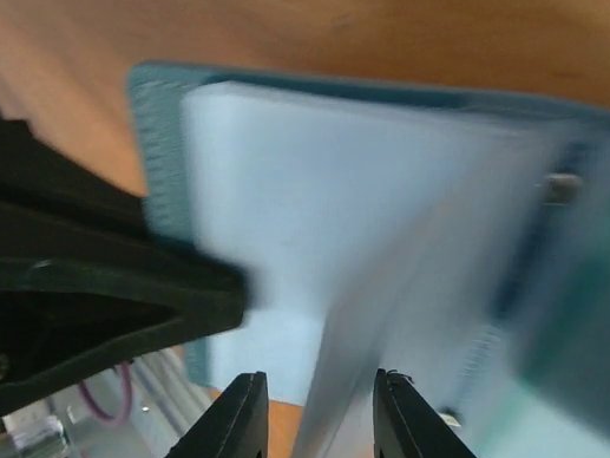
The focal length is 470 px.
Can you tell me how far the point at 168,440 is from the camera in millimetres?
329

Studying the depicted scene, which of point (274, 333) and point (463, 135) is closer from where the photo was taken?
point (463, 135)

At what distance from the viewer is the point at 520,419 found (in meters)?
0.11

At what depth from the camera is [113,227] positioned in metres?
0.11

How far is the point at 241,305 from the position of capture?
10.8cm

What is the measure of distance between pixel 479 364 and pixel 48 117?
1.077ft

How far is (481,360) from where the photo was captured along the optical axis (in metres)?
0.11

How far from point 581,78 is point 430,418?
2.56 inches

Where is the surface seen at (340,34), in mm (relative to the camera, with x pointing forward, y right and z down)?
(119, 9, -50)

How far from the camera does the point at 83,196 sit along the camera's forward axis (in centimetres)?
10.5

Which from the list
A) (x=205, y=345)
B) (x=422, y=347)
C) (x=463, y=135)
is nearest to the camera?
(x=463, y=135)

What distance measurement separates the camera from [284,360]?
0.393ft

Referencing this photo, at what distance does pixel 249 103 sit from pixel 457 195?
3.9 cm

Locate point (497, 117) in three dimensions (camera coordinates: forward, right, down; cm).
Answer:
(7.7, 3.2, -1.9)

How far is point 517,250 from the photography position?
9.4cm

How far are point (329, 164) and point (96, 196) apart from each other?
58mm

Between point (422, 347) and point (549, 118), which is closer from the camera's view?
point (549, 118)

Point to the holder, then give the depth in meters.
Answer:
(333, 188), 0.084 meters
